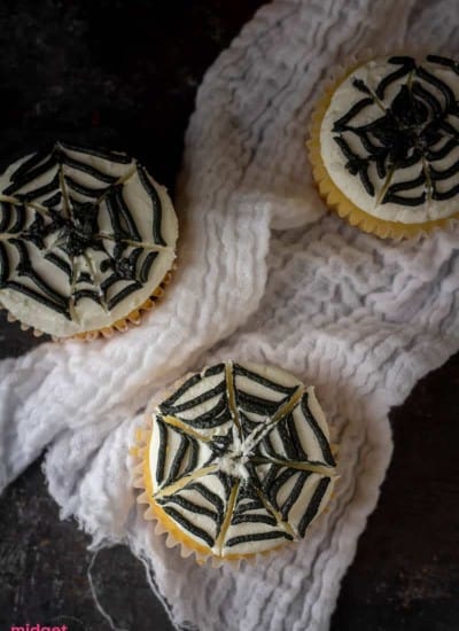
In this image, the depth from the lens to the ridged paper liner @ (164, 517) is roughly 0.416m.
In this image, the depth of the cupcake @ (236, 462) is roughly 0.403m.
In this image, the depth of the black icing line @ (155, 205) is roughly 0.421m.
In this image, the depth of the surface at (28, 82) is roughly 0.455m.
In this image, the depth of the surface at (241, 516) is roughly 0.407m.
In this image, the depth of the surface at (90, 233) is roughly 0.410m.
